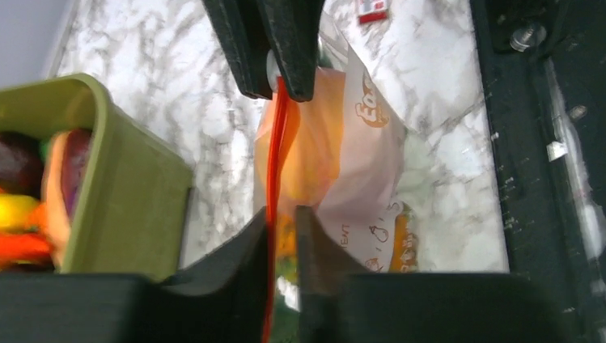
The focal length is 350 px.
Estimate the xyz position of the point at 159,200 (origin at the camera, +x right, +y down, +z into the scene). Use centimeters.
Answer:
(-15.7, 3.1, 38.2)

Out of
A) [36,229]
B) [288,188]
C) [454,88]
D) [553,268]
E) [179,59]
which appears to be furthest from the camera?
[179,59]

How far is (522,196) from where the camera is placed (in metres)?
0.33

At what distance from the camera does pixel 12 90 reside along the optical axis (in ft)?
1.22

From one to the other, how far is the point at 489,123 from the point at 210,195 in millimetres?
331

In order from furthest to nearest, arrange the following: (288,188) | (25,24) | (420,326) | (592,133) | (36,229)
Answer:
(25,24)
(36,229)
(592,133)
(288,188)
(420,326)

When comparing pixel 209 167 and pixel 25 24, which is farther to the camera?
pixel 25 24

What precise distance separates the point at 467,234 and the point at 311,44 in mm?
289

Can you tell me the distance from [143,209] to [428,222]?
0.940 ft

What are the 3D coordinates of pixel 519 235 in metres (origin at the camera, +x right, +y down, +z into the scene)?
(0.199, 0.058, 0.320)

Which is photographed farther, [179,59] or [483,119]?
[179,59]

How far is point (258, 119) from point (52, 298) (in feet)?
1.43

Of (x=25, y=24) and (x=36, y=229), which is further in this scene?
(x=25, y=24)

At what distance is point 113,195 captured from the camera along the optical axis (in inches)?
12.29

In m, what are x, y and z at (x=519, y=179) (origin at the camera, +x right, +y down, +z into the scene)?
(0.208, 0.007, 0.336)

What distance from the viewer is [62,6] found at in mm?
715

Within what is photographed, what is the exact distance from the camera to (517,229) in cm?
32.3

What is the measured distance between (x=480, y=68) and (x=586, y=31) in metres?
0.10

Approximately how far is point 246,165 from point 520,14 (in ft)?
1.17

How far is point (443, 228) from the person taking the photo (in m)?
0.34

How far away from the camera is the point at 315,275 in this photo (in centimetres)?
7.6

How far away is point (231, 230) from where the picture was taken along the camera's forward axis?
1.370ft

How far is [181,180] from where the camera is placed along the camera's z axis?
0.43m
